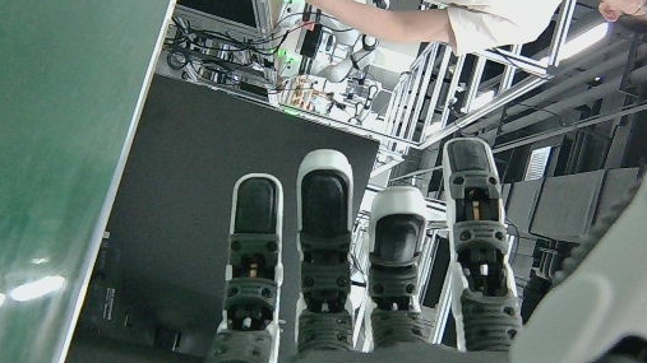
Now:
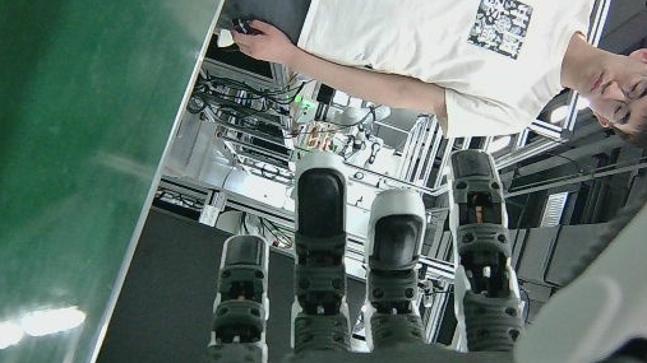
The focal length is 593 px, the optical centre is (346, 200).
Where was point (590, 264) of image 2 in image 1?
on the gripper
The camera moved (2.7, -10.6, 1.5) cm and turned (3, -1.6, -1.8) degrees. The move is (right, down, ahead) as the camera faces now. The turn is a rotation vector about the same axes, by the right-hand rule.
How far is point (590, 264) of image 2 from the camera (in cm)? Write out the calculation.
In image 1: it moves with the camera, so can't triangulate
Depth by eye ≈ 10.3 cm
